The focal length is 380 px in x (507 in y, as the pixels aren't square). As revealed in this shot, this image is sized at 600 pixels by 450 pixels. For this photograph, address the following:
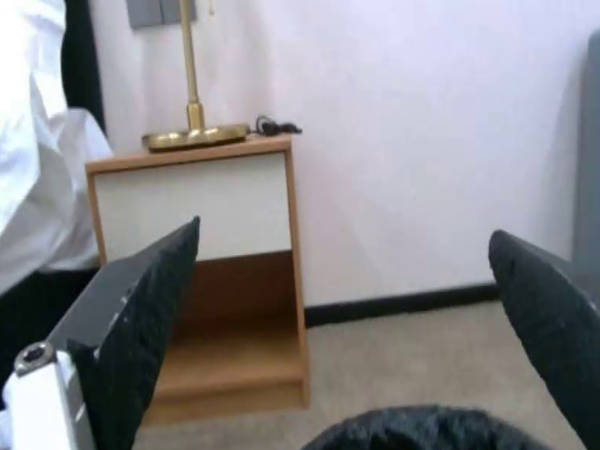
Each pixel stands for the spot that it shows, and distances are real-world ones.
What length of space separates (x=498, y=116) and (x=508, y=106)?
0.113 ft

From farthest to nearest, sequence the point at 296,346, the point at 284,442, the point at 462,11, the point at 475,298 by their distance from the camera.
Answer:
the point at 475,298
the point at 462,11
the point at 296,346
the point at 284,442

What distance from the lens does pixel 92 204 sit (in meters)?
0.740

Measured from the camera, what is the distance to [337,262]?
3.651 feet

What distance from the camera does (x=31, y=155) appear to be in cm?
47.7

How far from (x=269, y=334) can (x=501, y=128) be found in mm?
777

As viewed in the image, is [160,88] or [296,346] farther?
[160,88]

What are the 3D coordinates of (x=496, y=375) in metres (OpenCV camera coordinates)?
(0.441, 0.254, 0.829)

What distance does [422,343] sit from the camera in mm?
970

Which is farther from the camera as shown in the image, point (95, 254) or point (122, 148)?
point (122, 148)

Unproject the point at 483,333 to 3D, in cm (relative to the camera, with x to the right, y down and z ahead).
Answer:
(48.0, 21.3, 97.1)

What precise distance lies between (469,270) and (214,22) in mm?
891

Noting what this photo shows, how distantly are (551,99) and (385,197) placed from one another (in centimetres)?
51.2

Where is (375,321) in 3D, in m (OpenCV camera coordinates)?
(0.220, 0.209, 1.091)

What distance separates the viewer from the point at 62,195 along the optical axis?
1.932 ft

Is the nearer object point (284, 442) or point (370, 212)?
point (284, 442)

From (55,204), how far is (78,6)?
0.589m

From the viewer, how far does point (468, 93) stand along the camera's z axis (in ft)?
3.455

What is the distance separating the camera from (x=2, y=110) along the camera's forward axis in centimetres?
46.1

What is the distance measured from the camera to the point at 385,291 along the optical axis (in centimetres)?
112.4

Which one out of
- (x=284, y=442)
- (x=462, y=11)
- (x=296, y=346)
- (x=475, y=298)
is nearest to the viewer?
(x=284, y=442)

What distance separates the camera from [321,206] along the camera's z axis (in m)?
1.093

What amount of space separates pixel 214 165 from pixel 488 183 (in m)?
0.792
